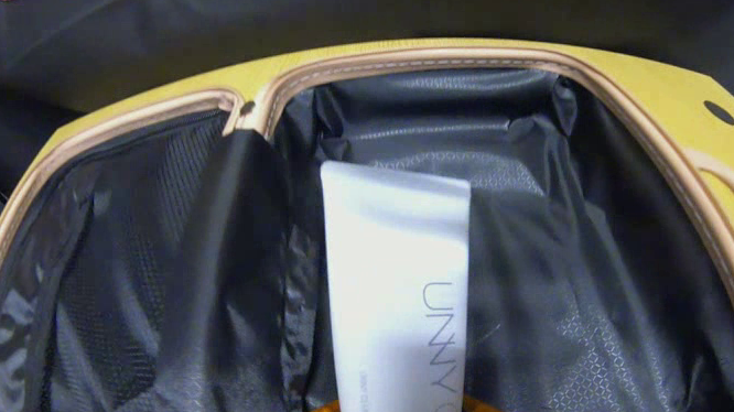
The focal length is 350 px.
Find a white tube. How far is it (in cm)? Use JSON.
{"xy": [414, 295], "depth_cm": 9.3}
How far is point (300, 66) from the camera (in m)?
0.186
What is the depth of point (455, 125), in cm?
23.1
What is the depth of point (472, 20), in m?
0.303
